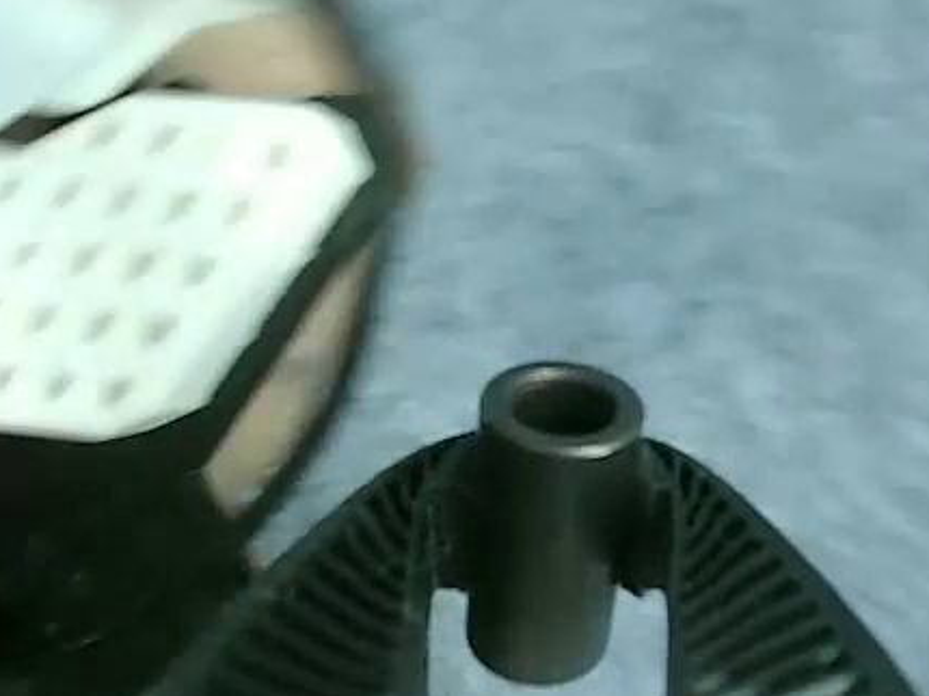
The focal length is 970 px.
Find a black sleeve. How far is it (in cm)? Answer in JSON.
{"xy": [554, 524], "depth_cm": 10.7}
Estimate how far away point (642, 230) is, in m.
0.153
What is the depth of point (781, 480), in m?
0.150
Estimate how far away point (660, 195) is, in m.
0.153
